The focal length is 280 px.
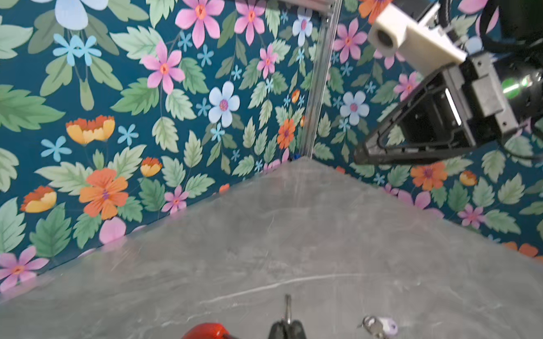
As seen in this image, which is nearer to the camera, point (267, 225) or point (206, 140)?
point (267, 225)

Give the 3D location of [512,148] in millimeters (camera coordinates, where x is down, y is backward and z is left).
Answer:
(-43, -588, -543)

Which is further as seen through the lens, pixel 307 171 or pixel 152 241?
pixel 307 171

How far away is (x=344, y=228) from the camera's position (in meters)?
0.569

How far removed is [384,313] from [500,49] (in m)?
0.347

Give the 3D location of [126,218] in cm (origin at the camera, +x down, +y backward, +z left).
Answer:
(8.2, -50.4, 25.5)

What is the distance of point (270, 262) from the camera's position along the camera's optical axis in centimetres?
46.7

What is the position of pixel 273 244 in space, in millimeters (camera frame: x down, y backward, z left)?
(131, -503, -5)

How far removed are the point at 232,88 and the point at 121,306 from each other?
0.417m

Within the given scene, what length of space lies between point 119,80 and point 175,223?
9.56 inches

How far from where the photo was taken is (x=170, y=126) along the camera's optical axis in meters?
0.515

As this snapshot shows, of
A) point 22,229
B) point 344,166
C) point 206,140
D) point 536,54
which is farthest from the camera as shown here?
point 344,166

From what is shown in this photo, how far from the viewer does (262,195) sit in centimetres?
64.0

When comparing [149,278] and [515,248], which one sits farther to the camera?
[515,248]

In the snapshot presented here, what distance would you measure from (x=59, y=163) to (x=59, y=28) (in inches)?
6.39

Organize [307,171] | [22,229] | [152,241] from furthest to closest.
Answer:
[307,171], [152,241], [22,229]

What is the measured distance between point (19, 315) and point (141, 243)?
162 mm

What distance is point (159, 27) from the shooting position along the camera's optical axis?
1.462 feet

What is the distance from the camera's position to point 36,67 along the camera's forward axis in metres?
0.353

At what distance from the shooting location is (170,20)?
0.456 m

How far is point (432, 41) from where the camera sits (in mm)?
230

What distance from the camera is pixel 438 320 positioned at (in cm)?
39.8

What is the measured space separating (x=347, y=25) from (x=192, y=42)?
1.491 feet
